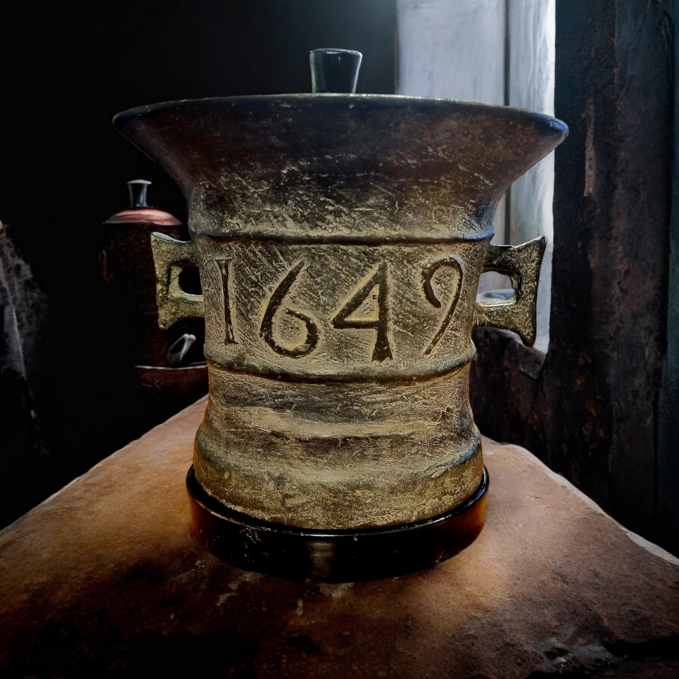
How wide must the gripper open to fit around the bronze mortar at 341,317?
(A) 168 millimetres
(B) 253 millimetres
A
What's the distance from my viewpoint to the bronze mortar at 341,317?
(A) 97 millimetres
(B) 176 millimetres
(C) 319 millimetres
C
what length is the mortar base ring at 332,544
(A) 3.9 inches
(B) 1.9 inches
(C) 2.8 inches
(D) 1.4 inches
A
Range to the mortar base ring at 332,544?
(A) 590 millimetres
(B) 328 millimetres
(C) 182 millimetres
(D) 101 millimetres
B
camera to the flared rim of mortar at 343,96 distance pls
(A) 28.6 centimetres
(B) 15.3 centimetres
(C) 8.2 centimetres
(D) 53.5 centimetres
A
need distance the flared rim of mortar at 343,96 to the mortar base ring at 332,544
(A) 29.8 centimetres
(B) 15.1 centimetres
B
